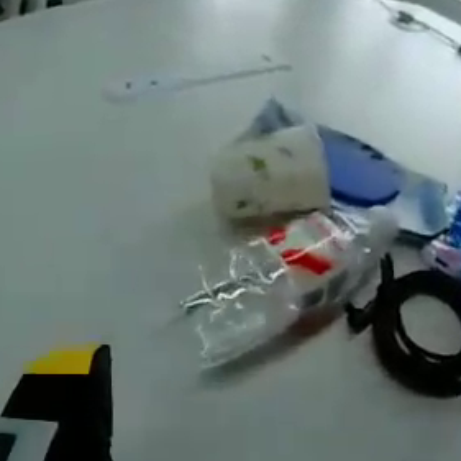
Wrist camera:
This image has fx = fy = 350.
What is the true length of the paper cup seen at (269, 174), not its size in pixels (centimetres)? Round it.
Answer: 8 cm
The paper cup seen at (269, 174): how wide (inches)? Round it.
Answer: 2 in
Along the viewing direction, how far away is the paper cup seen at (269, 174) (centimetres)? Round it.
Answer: 24 cm
